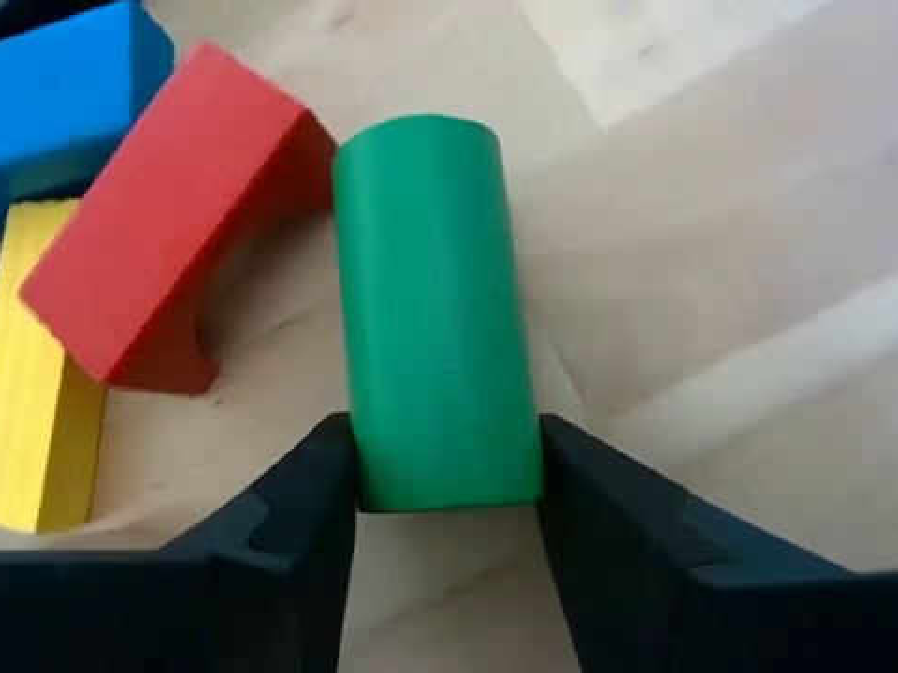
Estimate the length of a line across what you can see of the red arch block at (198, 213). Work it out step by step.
Real size ≈ 6.0 cm
Edges: (90, 374), (281, 90)
Apparent size = √((281 − 90)² + (374 − 90)²) = 342 px
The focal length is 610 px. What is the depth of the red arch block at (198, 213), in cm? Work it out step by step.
Depth = focal length × real size ÷ apparent size = 610 × 6.0 ÷ 342 = 10.7 cm
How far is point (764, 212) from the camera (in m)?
0.10
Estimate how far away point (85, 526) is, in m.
0.14
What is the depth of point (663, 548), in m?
0.06
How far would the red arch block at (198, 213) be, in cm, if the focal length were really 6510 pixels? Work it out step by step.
Depth = focal length × real size ÷ apparent size = 6510 × 6.0 ÷ 342 = 114.2 cm
